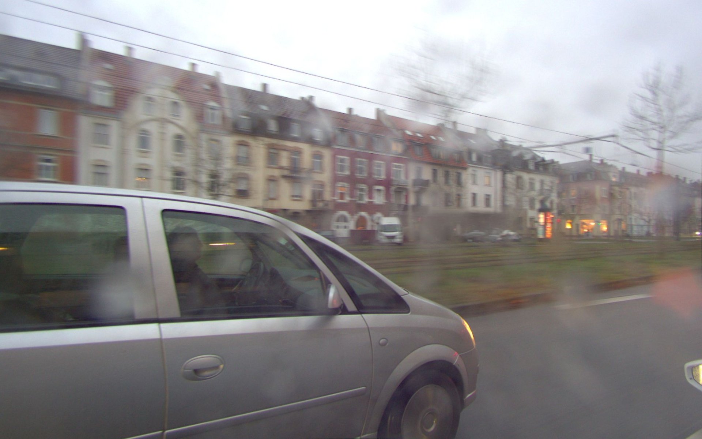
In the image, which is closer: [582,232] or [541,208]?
[541,208]

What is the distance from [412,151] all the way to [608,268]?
40783 millimetres

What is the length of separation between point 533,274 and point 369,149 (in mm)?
38854

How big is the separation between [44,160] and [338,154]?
2850cm

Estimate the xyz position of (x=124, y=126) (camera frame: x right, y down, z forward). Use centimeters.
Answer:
(-1995, -797, 3132)

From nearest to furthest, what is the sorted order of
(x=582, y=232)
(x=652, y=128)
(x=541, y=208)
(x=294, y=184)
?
(x=652, y=128) → (x=294, y=184) → (x=541, y=208) → (x=582, y=232)

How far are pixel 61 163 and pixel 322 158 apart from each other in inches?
946

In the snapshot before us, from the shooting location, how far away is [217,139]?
35.8 meters

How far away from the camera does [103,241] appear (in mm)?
1481

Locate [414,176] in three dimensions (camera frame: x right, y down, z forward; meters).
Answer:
(8.26, -6.00, 49.30)

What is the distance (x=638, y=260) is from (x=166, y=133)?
35.5 m

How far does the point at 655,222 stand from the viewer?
596 inches

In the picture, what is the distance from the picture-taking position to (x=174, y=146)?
33.5 m

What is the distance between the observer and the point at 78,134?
1167 inches

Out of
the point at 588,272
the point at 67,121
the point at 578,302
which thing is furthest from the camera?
the point at 67,121

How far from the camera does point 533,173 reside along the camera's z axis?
219 feet

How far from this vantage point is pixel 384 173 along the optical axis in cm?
4729

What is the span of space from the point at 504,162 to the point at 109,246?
29.9 meters

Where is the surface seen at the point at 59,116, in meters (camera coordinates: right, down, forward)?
(-23.70, -8.14, 29.01)

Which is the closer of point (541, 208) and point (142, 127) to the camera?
point (142, 127)

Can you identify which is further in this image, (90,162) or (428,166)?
(428,166)

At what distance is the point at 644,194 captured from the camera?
1547cm

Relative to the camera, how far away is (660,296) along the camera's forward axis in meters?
7.77
